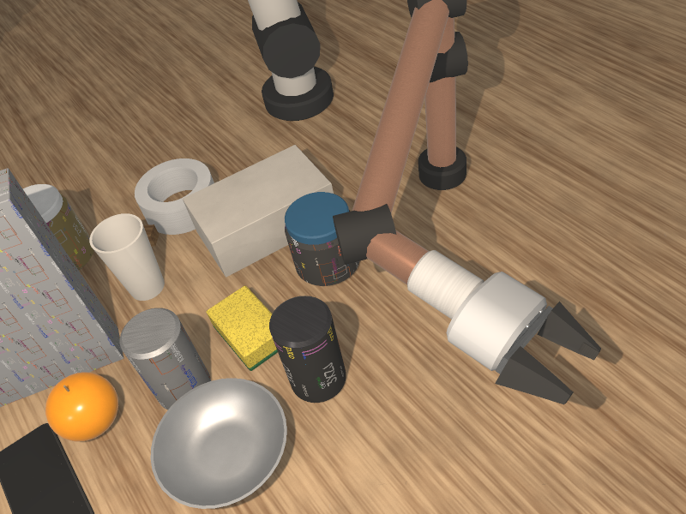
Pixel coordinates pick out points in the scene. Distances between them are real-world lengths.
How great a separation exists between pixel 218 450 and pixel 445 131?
497 mm

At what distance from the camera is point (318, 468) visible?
27.39 inches

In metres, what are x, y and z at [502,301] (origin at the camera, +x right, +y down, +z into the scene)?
(0.145, 0.040, 0.596)

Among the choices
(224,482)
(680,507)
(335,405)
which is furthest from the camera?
(335,405)

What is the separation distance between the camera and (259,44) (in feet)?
3.367

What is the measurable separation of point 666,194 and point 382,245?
46.6 centimetres

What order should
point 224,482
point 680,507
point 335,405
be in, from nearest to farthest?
point 680,507, point 224,482, point 335,405

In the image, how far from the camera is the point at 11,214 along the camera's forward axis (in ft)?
2.060

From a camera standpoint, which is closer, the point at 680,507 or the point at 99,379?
the point at 680,507

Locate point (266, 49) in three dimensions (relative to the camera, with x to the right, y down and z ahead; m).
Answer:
(-0.117, -0.318, 1.001)

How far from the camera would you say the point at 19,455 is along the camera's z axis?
0.746 metres

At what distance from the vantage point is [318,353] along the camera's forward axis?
2.210 feet

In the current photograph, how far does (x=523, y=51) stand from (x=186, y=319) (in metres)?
0.743

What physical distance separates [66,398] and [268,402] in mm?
220

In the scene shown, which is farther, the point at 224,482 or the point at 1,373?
the point at 1,373

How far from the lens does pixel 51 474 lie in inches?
28.52

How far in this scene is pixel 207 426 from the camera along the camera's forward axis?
74.1cm

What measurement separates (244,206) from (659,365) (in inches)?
21.22

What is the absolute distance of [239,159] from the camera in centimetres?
105.6

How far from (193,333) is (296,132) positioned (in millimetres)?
408

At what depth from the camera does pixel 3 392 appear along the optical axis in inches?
30.97

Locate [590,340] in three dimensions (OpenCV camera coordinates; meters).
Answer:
(0.235, 0.080, 0.622)

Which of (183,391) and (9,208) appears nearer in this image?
(9,208)
